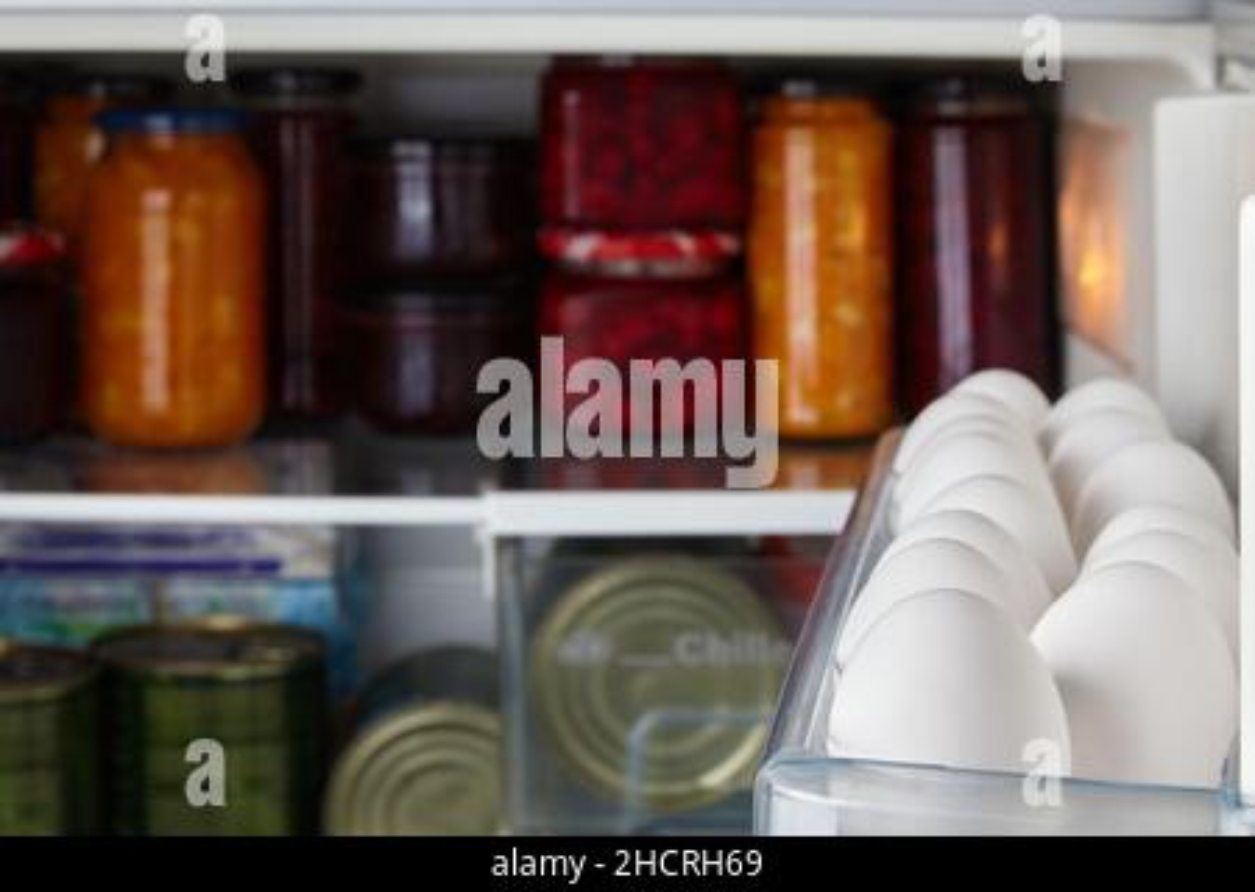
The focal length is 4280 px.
Question: Determine the length of the jar with dark red preserve located at column 302, row 227. Give it in metres. Reply in plain English.
Answer: I'd guess 0.16 m.

Question: What's the camera's distance to the egg tray located at column 927, row 787? Give it in metres. Reply in plain English.
Answer: Depth: 1.08 m.

Question: What's the depth to the jar with dark red preserve located at column 302, row 227? Give it in metres. Reply in plain English.
Answer: 1.94 m from the camera.

Question: From this photo, how wide is the egg tray located at column 927, row 787? Give it in metres. Reply in plain English.
Answer: Approximately 0.10 m.

Question: If I'm looking through this camera, how far away is the glass jar located at column 824, row 260? Give it in metres. Reply in plain English.
Answer: Estimated at 1.87 m.

